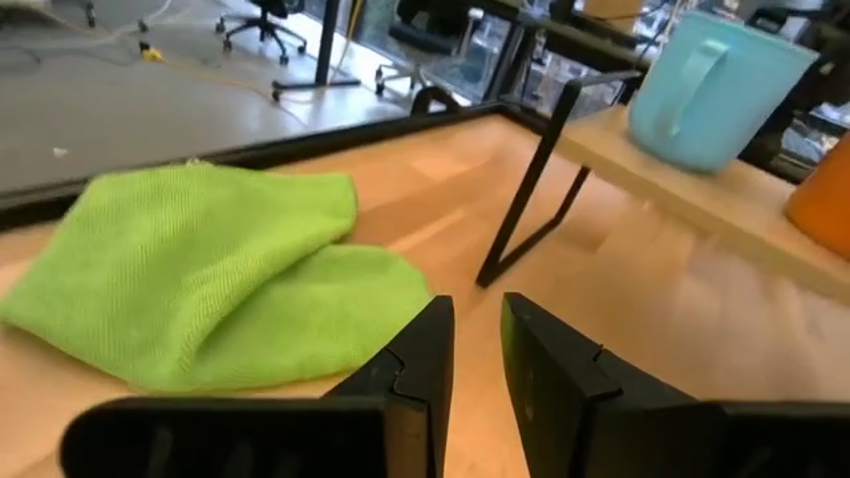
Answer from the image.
Prompt: Which one is less far from the gripper tips: the light-blue mug near column 727, row 71 or the green cloth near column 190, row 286?
Response: It's the green cloth that's closer.

Prompt: How far in the gripper's pointing direction does the orange mug near column 818, row 201 lie beyond the fingertips? I need it in cm.
Response: About 17.5cm.

Prompt: In which direction and by how much should the end effector translate sideways to align with the orange mug near column 818, row 201? I need it in cm.
Response: Estimate: 24.4cm right.

